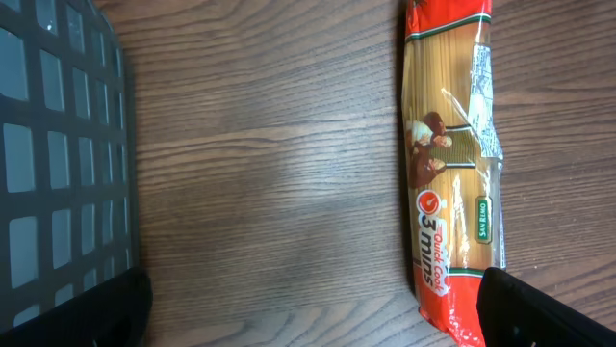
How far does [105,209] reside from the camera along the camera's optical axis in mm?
199

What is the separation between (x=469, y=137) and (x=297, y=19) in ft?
0.55

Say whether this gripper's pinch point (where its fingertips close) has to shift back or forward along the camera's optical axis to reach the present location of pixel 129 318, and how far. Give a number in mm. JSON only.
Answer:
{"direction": "back", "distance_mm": 21}

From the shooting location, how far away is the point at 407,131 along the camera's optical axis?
25.6cm

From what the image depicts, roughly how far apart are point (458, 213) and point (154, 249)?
0.798 feet

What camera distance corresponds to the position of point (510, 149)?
279mm

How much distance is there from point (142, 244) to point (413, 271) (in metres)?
0.23

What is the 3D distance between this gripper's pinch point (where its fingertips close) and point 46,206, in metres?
0.13

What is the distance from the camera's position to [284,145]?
0.876ft

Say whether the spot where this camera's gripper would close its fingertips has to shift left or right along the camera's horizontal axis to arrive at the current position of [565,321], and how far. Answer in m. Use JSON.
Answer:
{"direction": "right", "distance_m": 0.051}

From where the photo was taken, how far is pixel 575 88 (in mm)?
282

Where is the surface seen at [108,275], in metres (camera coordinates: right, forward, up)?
(-0.129, 0.198, -0.064)

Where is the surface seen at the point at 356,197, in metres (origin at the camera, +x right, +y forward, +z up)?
(0.040, 0.271, -0.020)

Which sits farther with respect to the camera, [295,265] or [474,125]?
[295,265]

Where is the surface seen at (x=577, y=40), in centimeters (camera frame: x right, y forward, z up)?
(24.3, 28.1, 12.2)

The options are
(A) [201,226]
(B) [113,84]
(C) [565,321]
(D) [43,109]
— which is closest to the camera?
(C) [565,321]

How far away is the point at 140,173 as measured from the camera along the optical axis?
0.854 feet

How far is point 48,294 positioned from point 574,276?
0.39m

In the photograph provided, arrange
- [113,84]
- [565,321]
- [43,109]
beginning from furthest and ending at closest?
[113,84] > [43,109] > [565,321]

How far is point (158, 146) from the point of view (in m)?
0.26

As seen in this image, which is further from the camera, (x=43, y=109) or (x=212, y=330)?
(x=212, y=330)

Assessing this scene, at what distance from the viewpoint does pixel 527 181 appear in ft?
0.92

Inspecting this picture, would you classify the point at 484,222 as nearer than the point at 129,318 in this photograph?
No

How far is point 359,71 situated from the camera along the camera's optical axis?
0.27 m

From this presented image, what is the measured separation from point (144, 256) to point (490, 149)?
0.28 metres

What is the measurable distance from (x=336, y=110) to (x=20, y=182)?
0.686 feet

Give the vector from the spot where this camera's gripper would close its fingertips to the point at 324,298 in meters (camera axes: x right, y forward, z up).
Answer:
(0.014, 0.176, -0.074)
